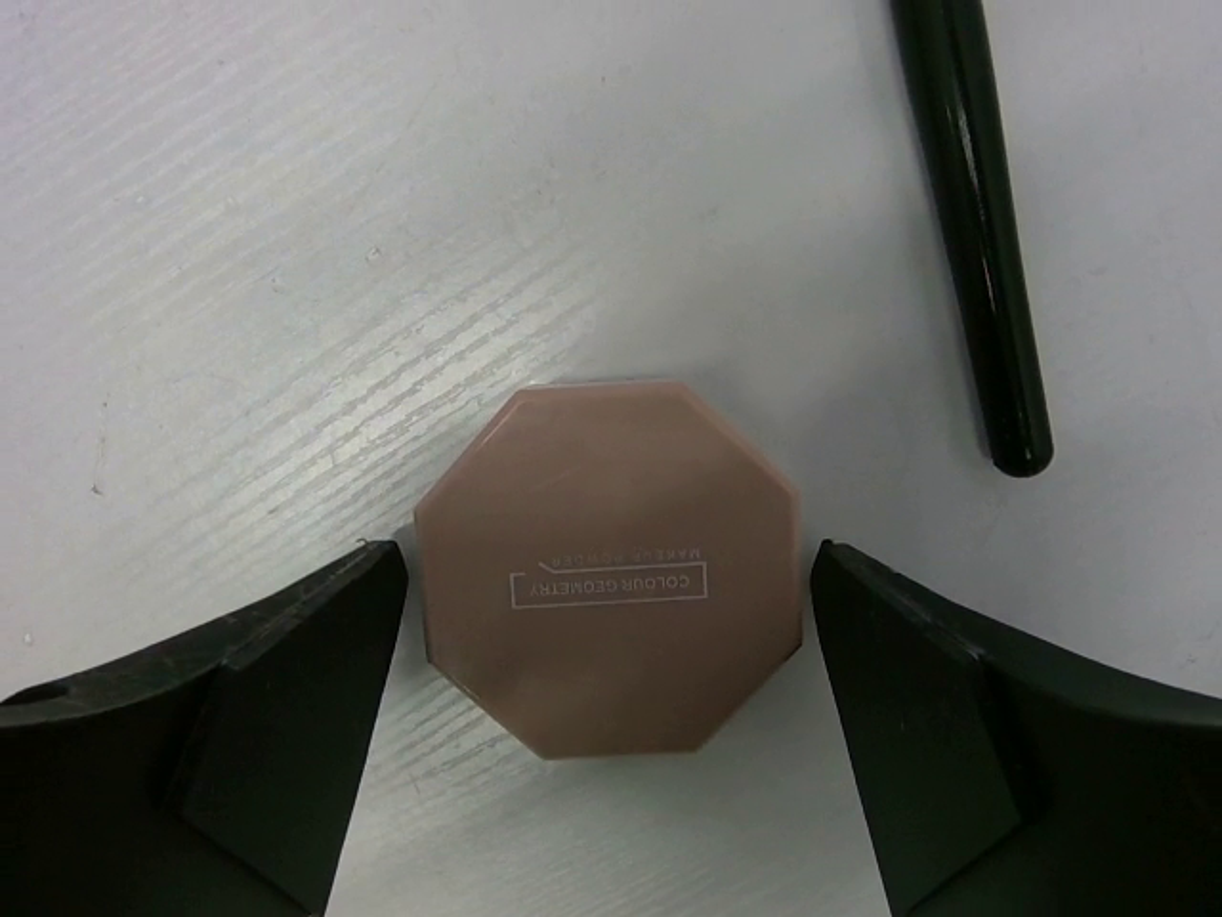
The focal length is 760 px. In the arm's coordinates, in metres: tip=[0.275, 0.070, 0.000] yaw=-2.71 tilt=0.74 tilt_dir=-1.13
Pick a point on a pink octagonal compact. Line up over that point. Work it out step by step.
Pink octagonal compact: at (611, 642)
Spot straight below the gripper: (604, 561)
Offset right in the picture ~ 0.001 m
Offset up in the picture ~ -0.007 m
Picture right, in the arm's axes = (cos(yaw), sin(yaw)) = (cos(-2.71), sin(-2.71)) = (-0.908, -0.418)
Picture up, in the arm's axes = (-sin(yaw), cos(yaw)) = (0.418, -0.908)
Move = offset right * picture right + offset up * picture up = 0.001 * (-0.908, -0.418) + (-0.007) * (0.418, -0.908) = (-0.004, 0.006) m
Goal = tip + move = (0.275, 0.070) + (-0.004, 0.006) = (0.271, 0.076) m
Length of the move = sqrt((-0.004)**2 + 0.006**2) = 0.007 m
Lined up before the move (within 0.02 m)? 0.007 < 0.02, so yes
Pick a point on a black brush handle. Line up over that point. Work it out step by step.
Black brush handle: at (978, 230)
Spot straight below the gripper: (604, 561)
Offset right in the picture ~ 0.067 m
Offset up in the picture ~ 0.062 m
Picture right, in the arm's axes = (cos(yaw), sin(yaw)) = (cos(-2.71), sin(-2.71)) = (-0.908, -0.418)
Picture up, in the arm's axes = (-sin(yaw), cos(yaw)) = (0.418, -0.908)
Move = offset right * picture right + offset up * picture up = 0.067 * (-0.908, -0.418) + 0.062 * (0.418, -0.908) = (-0.035, -0.084) m
Goal = tip + move = (0.275, 0.070) + (-0.035, -0.084) = (0.240, -0.014) m
Length of the move = sqrt((-0.035)**2 + (-0.084)**2) = 0.091 m
Lined up before the move (within 0.02 m)? 0.091 >= 0.02, so no
